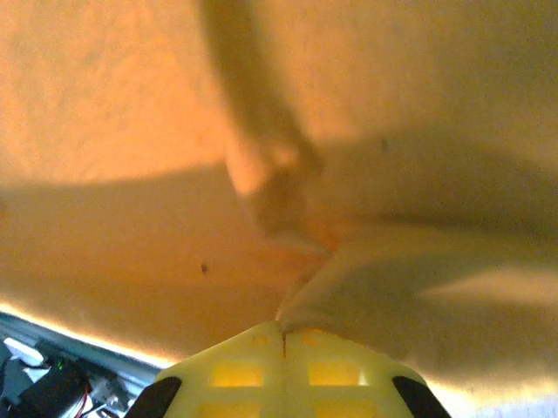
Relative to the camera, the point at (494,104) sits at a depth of 0.105m.
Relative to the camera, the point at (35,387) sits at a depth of 0.432m.
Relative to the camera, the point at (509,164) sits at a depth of 0.110m.
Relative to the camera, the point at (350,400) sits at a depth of 0.058m.
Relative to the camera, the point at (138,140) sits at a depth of 0.194m.
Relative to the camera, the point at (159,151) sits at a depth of 0.189m.
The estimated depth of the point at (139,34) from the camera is 0.159m.
